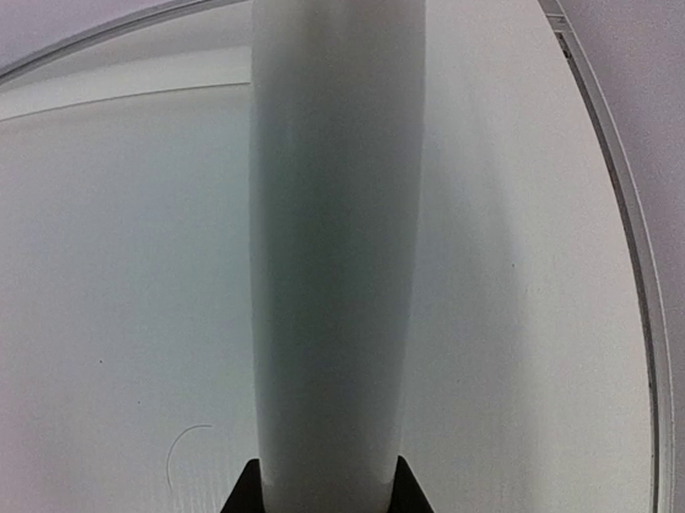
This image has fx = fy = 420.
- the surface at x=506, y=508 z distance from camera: 17.6 centimeters
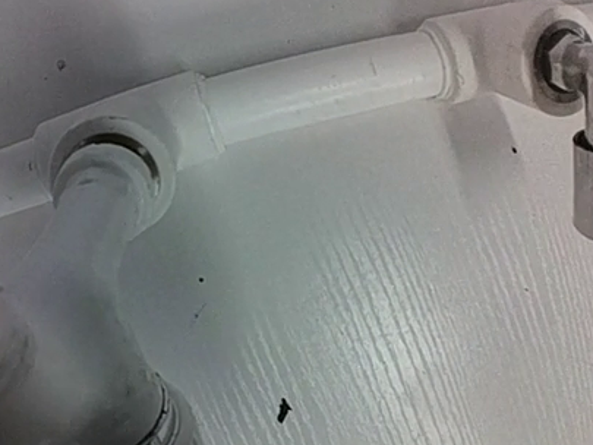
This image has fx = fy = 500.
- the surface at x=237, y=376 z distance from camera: 19.4 centimeters
